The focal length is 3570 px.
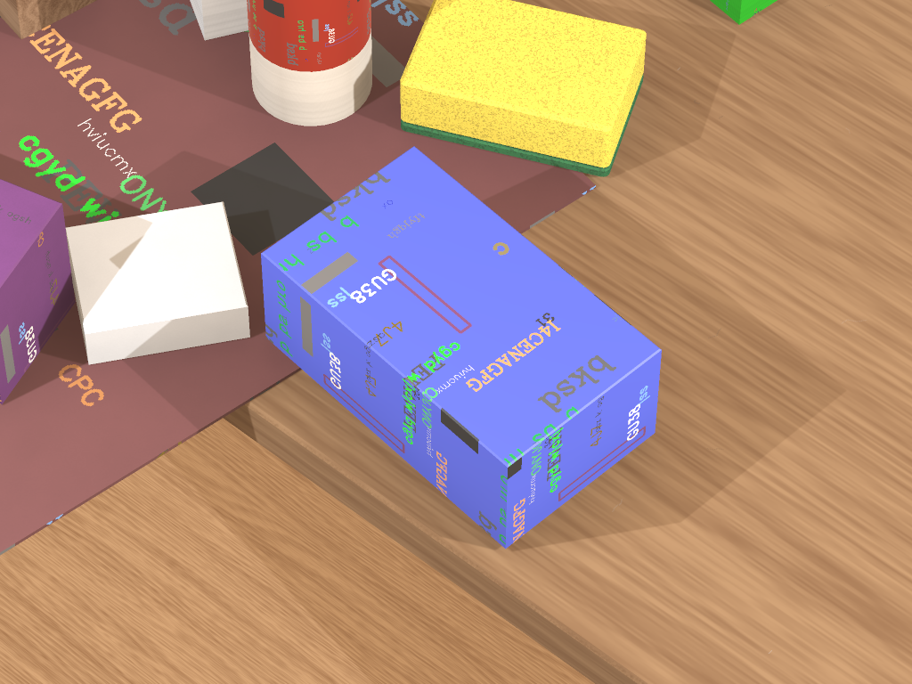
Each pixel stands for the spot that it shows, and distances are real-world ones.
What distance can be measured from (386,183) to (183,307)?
4.36 inches

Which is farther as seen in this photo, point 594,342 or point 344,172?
point 344,172

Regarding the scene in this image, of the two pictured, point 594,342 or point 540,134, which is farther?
point 540,134

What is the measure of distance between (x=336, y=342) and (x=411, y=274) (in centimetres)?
4.6

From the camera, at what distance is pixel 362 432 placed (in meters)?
1.65

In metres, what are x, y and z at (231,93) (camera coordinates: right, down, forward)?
(-0.112, -0.123, 1.774)

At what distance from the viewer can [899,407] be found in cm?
166.0

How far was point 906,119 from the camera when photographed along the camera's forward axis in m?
1.77

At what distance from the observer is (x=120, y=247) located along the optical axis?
1682 mm

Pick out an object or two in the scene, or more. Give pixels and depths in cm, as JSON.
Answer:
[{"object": "box", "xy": [157, 282], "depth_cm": 166.9}]

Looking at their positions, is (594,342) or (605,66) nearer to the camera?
(594,342)

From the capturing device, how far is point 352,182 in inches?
68.48

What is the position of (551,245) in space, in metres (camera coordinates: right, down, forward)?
(0.046, -0.046, 1.718)

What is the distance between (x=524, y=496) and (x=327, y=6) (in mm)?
268

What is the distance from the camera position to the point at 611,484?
1633mm

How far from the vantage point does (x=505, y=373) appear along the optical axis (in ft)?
5.21

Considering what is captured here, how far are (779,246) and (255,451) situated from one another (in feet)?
2.85

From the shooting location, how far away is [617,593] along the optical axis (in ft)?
5.24
